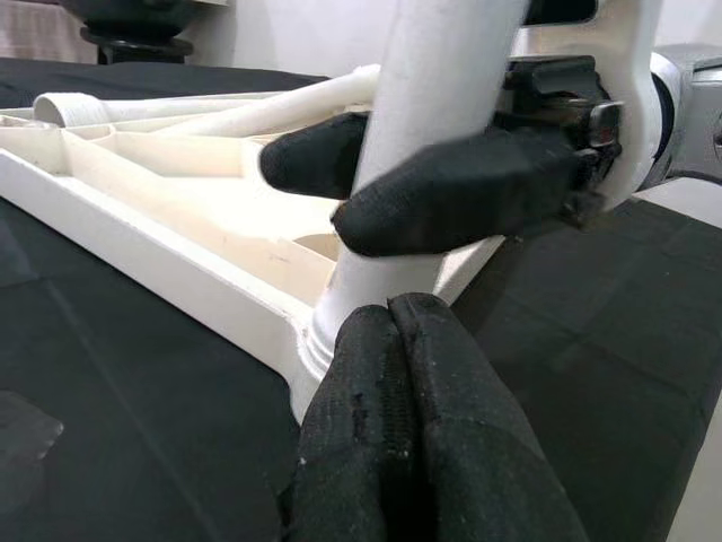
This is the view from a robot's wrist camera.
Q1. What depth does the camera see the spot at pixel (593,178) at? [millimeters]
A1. 148 mm

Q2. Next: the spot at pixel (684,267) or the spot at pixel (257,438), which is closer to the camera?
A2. the spot at pixel (257,438)

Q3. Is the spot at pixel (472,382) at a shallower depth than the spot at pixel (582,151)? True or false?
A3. true

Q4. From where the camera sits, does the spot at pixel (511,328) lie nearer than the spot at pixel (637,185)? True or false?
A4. false

